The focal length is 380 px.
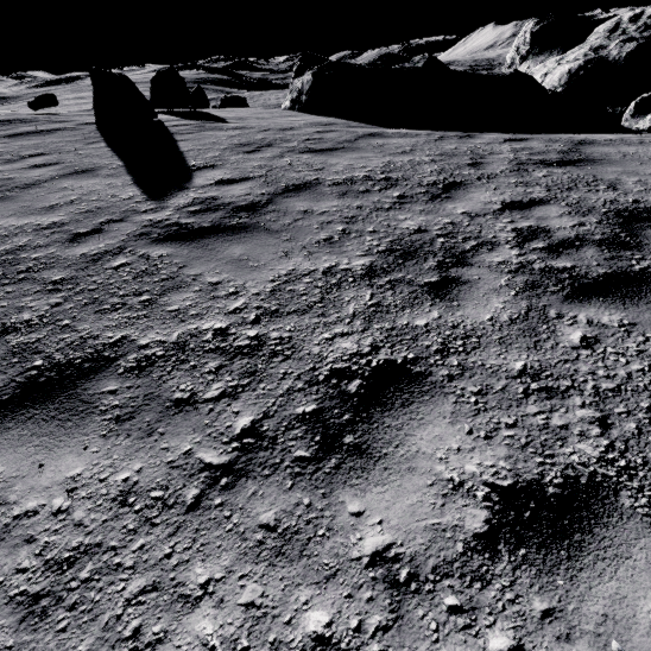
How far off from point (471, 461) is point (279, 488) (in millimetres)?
969

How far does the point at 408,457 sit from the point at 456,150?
694 centimetres

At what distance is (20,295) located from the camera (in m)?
3.46

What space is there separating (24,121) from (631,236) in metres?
15.5

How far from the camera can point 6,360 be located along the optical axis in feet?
8.91

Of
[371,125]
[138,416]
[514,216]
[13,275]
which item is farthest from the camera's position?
[371,125]

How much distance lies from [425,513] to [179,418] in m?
1.44

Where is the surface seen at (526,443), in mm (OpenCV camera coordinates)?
(1051, 622, 1973)

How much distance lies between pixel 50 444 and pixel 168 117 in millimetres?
13053

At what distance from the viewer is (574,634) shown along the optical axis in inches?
51.6

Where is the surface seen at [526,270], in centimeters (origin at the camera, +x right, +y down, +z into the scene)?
(180, -49, 347)

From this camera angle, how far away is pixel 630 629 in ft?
4.33

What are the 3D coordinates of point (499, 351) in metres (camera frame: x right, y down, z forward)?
(1.17, 0.18, 2.58)

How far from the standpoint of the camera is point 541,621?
4.41ft

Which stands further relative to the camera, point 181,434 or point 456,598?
point 181,434

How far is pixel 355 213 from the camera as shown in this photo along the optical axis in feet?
15.6

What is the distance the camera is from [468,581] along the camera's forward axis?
1458 mm

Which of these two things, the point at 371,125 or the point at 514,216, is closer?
the point at 514,216

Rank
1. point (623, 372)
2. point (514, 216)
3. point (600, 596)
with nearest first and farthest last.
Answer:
point (600, 596) < point (623, 372) < point (514, 216)

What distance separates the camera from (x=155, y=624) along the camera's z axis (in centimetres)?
137

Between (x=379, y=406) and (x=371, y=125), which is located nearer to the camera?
(x=379, y=406)

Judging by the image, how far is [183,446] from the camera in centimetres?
204

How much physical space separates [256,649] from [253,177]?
236 inches
